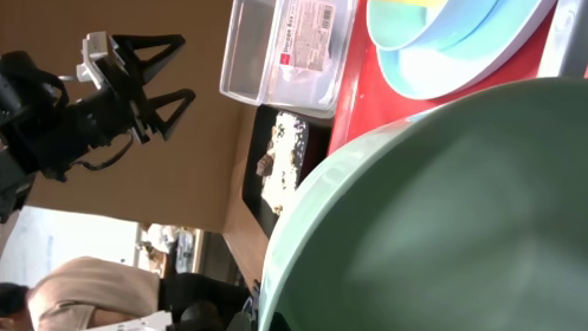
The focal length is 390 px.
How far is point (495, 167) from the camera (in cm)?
11.7
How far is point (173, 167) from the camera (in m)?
1.003
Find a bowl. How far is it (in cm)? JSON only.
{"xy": [406, 25], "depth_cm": 33.0}
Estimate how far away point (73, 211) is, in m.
0.969
